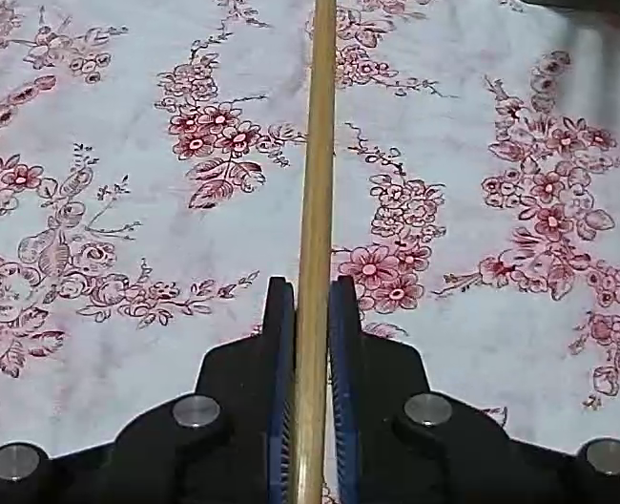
Comparing how far the surface at <456, 55> and the surface at <193, 270> are from the camera, the farther is the surface at <456, 55>.
Of the surface at <370, 42> and the surface at <93, 433>, the more remote from the camera is the surface at <370, 42>.
The actual distance between the surface at <545, 89> and the surface at <47, 346> is close to 6.5 in.
The camera is separated from the surface at <47, 346> by 5.0 in.
The photo places the surface at <555, 417> at a depth of 4.9 in.
The z-distance from the camera to the surface at <545, 89> is 7.0 in.
Taking depth into account, the surface at <555, 417> and the surface at <370, 42> are 5.0 in apart.
